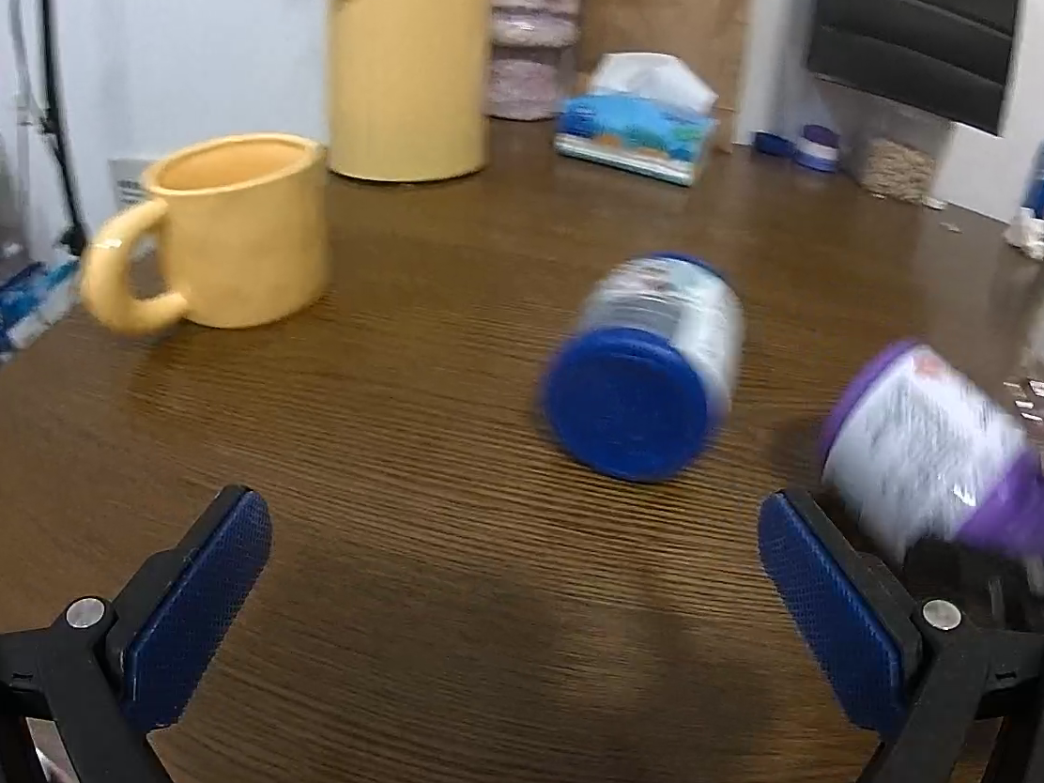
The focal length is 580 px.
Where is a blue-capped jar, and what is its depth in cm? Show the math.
Position in the image: (638, 388)
Endpoints: (577, 325), (727, 411)
Size in pixels = sqrt((727 - 577)^2 + (411 - 325)^2) = 173 px
Actual size: about 5.8 cm
Distance = focal length * actual size / size in pixels = 580 * 5.8 / 173 = 19.4 cm
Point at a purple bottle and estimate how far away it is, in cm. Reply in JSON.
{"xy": [915, 447], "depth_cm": 14.8}
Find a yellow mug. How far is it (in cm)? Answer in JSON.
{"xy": [237, 218], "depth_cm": 24.4}
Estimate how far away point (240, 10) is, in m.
0.777
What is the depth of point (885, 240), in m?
0.465
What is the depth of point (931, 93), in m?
0.486
